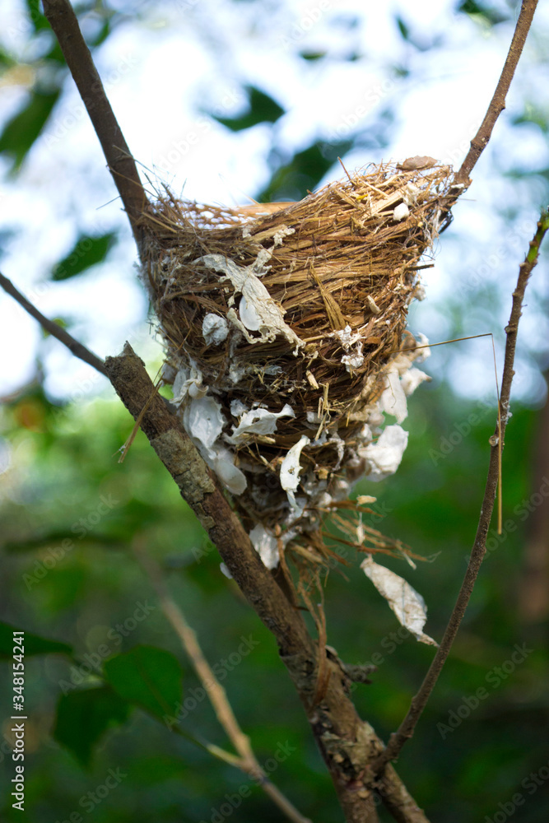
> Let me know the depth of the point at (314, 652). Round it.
17 centimetres
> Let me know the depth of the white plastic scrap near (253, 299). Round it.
16 centimetres
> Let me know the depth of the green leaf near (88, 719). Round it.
19 centimetres
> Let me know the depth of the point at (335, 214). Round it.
18 centimetres
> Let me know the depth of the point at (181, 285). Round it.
17 centimetres
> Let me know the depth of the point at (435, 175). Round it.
18 centimetres
